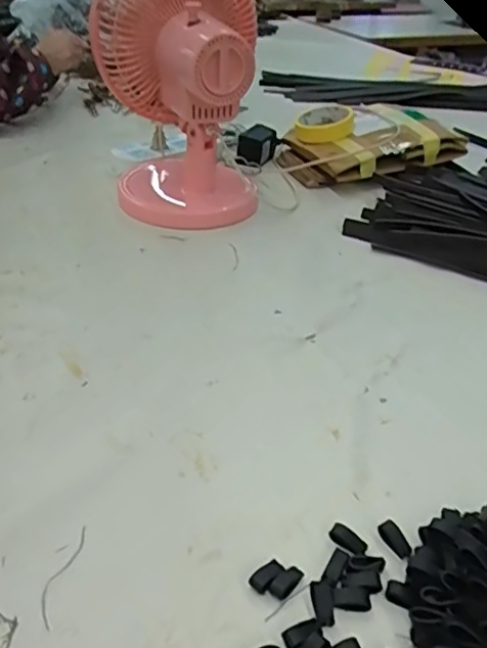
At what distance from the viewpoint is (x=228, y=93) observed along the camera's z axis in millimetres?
666

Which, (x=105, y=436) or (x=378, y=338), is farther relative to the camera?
(x=378, y=338)

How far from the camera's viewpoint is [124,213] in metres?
0.749

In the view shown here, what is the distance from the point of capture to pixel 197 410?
466mm

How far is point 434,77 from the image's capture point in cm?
159.6

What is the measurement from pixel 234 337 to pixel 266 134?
1.718 ft

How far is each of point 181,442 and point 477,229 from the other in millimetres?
440

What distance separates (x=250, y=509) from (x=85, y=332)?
0.237 metres

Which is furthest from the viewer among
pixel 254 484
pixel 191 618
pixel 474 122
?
pixel 474 122

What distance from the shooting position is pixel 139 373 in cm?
48.8

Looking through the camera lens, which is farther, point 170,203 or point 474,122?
point 474,122

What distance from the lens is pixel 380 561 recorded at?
1.182 feet

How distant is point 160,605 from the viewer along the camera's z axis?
333 mm

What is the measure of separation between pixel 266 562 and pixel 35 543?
14.1 cm

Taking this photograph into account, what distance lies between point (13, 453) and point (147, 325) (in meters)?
0.185

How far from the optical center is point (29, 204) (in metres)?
0.821

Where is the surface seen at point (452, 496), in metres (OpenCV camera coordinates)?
(0.145, 0.119, 0.410)

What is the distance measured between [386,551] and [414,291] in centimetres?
35.0

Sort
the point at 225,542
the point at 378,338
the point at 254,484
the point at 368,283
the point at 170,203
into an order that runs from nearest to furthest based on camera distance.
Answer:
the point at 225,542 → the point at 254,484 → the point at 378,338 → the point at 368,283 → the point at 170,203

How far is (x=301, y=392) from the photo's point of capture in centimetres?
49.3

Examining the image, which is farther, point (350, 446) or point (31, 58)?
point (31, 58)

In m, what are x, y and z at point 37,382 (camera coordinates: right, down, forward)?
(-0.169, 0.048, 0.473)

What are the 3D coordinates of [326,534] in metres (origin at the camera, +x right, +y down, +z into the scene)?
(0.053, 0.134, 0.377)
